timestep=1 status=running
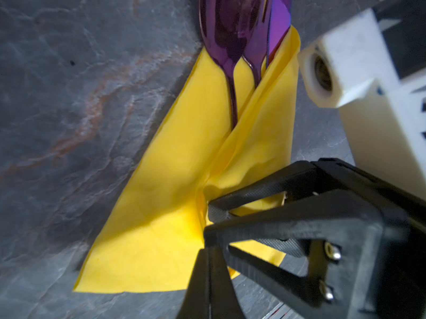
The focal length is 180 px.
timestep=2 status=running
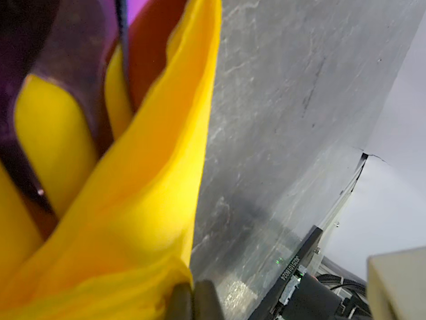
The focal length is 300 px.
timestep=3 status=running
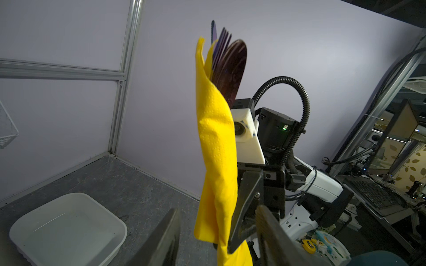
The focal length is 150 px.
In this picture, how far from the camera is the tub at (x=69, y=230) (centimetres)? 44.7 cm
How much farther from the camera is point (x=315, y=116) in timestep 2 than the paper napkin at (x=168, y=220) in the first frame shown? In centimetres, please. 9.9 cm
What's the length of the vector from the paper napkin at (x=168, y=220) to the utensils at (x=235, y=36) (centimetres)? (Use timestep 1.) 11.3 cm
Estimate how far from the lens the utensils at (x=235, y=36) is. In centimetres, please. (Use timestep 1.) 10.5 cm
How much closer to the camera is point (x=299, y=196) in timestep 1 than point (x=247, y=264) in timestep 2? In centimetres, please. 11.3 cm
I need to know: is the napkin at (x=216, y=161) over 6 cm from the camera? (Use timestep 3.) Yes
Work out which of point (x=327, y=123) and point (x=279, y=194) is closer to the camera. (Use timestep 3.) Point (x=279, y=194)
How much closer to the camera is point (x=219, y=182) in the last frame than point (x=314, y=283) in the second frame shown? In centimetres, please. 30.6 cm
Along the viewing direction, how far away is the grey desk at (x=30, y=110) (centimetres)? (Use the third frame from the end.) 6.9 cm
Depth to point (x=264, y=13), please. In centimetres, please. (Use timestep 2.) 10.6 cm
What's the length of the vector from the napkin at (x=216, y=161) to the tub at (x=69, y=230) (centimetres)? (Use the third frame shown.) 61.5 cm
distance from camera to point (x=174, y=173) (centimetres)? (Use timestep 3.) 79.7 cm
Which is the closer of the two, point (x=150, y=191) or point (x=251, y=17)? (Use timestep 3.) Point (x=251, y=17)
